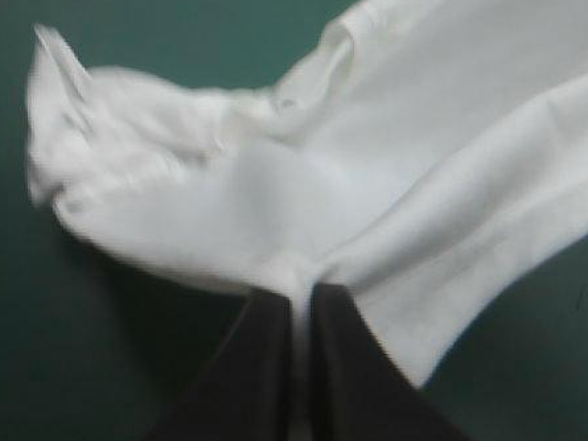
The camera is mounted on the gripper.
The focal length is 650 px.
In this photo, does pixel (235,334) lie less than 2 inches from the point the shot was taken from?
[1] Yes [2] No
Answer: 2
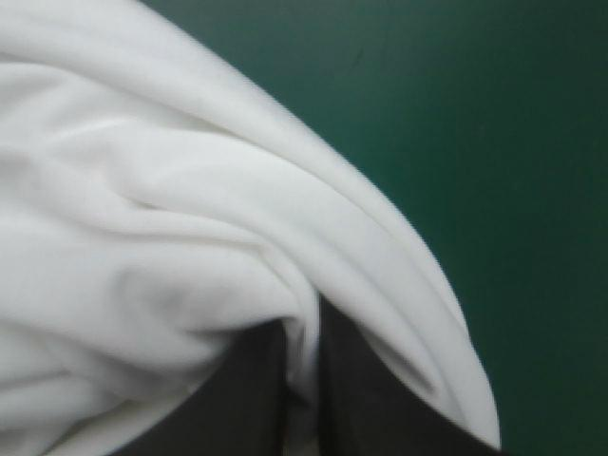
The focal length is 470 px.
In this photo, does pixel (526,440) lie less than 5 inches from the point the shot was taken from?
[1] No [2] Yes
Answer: 1
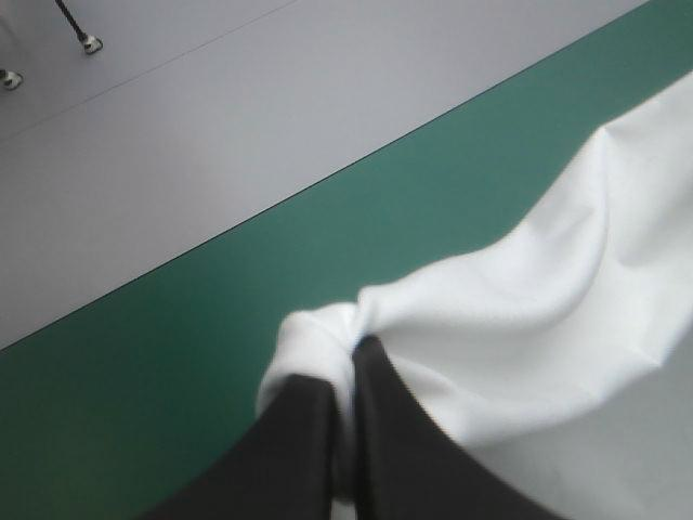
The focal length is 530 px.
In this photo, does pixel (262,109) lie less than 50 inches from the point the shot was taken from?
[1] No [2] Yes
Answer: 2
